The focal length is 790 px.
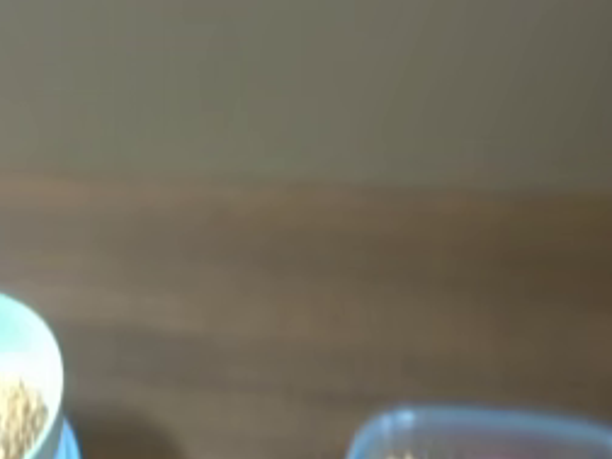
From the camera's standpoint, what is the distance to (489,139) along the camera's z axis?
2.224 ft

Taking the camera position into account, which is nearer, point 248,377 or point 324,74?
point 248,377

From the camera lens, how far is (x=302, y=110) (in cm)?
66.8

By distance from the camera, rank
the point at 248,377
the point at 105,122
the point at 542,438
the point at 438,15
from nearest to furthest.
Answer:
the point at 542,438, the point at 248,377, the point at 438,15, the point at 105,122

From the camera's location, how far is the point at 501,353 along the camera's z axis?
573 millimetres

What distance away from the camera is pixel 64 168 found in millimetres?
722

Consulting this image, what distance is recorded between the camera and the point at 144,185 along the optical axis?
28.15 inches

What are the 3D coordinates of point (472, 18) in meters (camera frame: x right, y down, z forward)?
(0.119, -0.155, 0.610)

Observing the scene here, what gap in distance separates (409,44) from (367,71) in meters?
0.037

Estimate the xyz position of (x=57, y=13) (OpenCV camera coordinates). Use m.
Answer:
(-0.201, -0.174, 0.619)

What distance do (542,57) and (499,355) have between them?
229 mm

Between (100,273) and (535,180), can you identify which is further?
(535,180)

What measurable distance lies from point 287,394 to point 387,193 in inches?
9.17

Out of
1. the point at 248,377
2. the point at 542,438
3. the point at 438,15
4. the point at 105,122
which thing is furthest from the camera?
the point at 105,122

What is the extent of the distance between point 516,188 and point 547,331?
0.533 feet

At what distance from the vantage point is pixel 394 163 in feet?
2.294

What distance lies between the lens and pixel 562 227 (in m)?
0.672

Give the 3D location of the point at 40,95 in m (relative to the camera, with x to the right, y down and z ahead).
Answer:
(-0.234, -0.118, 0.670)

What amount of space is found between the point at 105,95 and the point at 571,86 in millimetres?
374

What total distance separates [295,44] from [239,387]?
10.66 inches

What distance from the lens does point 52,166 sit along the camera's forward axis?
2.365 feet

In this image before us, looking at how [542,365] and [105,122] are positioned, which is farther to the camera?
[105,122]

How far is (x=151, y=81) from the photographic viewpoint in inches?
25.84
